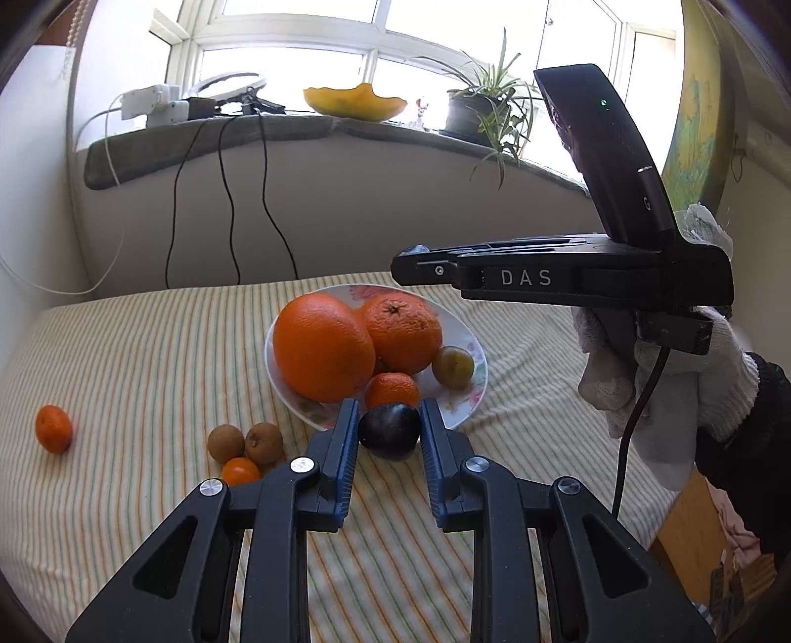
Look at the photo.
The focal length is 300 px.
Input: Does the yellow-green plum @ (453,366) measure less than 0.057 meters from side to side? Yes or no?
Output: yes
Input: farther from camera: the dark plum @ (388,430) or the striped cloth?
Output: The striped cloth is the farther one.
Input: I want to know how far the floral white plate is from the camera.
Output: The depth is 0.219 meters.
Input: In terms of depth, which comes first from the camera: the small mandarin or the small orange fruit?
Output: It's the small orange fruit.
